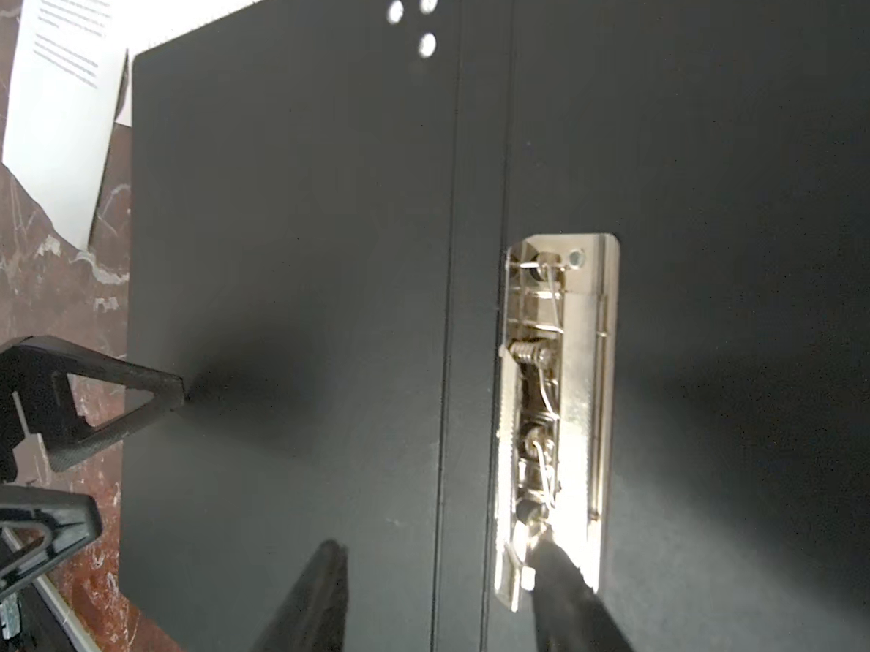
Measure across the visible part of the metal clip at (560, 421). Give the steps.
Actual size: about 3.3 cm
Edge pixels: (498, 419), (609, 424)
Apparent size = sqrt((609 - 498)^2 + (424 - 419)^2) = 111 px
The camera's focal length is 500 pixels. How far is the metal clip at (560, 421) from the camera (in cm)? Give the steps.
Distance from the camera = focal length * actual size / apparent size = 500 * 3.3 / 111 = 14.9 cm
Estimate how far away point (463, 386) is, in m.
0.163
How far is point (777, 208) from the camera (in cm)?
11.5
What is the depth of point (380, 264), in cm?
18.6
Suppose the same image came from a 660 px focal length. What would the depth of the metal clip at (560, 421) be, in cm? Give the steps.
Distance from the camera = focal length * actual size / apparent size = 660 * 3.3 / 111 = 19.6 cm
